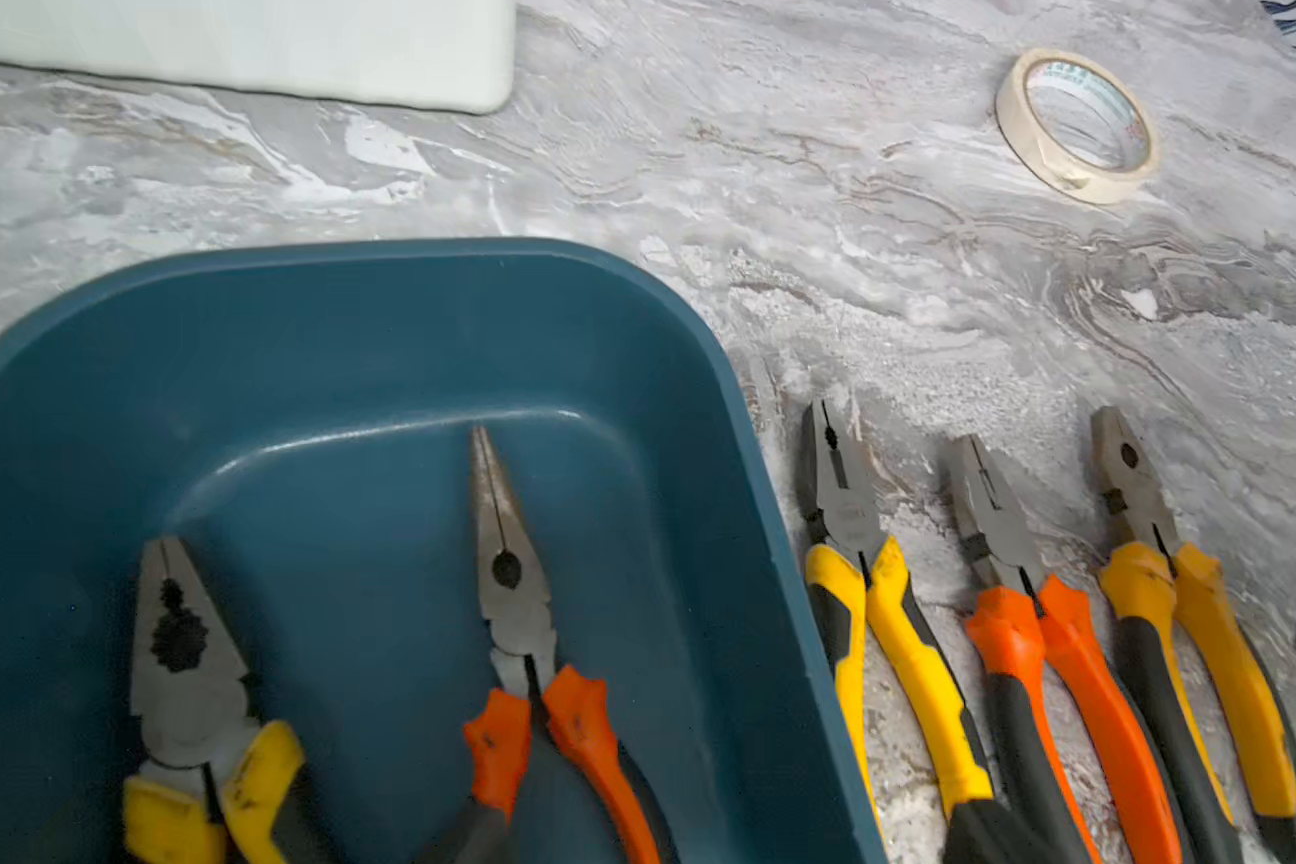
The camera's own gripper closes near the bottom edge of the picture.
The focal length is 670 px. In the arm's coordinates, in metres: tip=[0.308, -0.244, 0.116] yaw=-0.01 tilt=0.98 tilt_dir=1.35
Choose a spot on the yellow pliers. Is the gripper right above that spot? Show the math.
Yellow pliers: at (220, 781)
Where the gripper would land: (632, 840)
Gap right in the image ≈ -0.095 m
Gap up in the image ≈ 0.012 m
Image right, in the arm's axes = (cos(yaw), sin(yaw)) = (cos(-0.01), sin(-0.01)) = (1.000, -0.010)
Image up, in the arm's axes = (-sin(yaw), cos(yaw)) = (0.010, 1.000)
Move = gap right × image right + gap up × image up = -0.095 × (1.000, -0.010) + 0.012 × (0.010, 1.000) = (-0.095, 0.013) m
New position = tip + move = (0.308, -0.244) + (-0.095, 0.013) = (0.213, -0.231) m
Distance to move = √((-0.095)² + 0.013²) = 0.096 m
Lined up (within 0.02 m)? 0.096 ≥ 0.02, so no
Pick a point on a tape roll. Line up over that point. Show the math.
Tape roll: at (1074, 122)
Where the gripper would land: (632, 840)
Gap right in the image ≈ 0.235 m
Gap up in the image ≈ 0.340 m
Image right, in the arm's axes = (cos(yaw), sin(yaw)) = (cos(-0.01), sin(-0.01)) = (1.000, -0.010)
Image up, in the arm's axes = (-sin(yaw), cos(yaw)) = (0.010, 1.000)
Move = gap right × image right + gap up × image up = 0.235 × (1.000, -0.010) + 0.340 × (0.010, 1.000) = (0.238, 0.338) m
New position = tip + move = (0.308, -0.244) + (0.238, 0.338) = (0.546, 0.094) m
Distance to move = √(0.238² + 0.338²) = 0.413 m
Lined up to begin with (within 0.02 m)? 0.413 ≥ 0.02, so no
